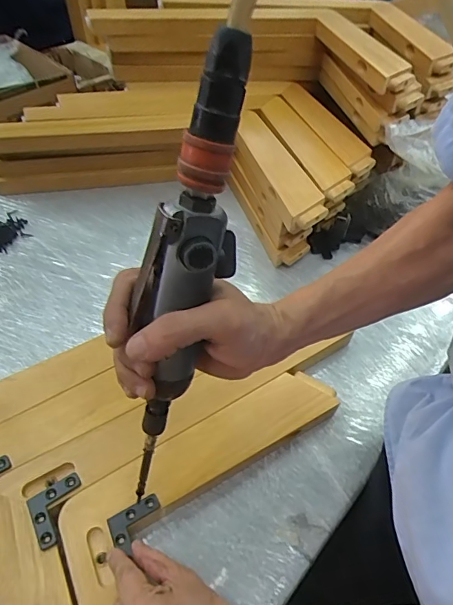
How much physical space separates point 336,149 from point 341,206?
0.092m

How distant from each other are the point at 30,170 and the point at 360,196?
0.551m

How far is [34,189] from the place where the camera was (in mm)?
777

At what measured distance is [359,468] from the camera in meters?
0.479

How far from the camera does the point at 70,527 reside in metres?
0.399

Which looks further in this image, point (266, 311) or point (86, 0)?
point (86, 0)

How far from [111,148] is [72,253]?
0.663 feet

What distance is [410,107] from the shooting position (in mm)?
676

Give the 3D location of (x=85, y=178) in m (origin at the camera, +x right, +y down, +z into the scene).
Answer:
(-0.248, -0.218, 0.784)

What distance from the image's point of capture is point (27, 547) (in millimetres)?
383

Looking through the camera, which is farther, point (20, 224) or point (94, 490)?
point (20, 224)

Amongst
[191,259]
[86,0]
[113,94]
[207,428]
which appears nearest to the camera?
[191,259]

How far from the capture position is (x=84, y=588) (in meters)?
0.369

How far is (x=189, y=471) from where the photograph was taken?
437mm

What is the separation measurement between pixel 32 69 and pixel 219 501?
885 mm

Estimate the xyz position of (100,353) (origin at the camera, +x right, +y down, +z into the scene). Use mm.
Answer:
(-147, 60, 519)

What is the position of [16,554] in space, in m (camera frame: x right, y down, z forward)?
(-0.179, 0.214, 0.378)

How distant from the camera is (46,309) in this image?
59.8 cm

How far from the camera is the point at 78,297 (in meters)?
0.616

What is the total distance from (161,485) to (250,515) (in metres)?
0.093

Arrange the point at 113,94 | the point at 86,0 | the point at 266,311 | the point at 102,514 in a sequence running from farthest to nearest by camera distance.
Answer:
the point at 86,0 → the point at 113,94 → the point at 102,514 → the point at 266,311

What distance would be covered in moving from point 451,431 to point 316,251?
1.286ft

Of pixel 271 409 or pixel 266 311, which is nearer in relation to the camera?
pixel 266 311
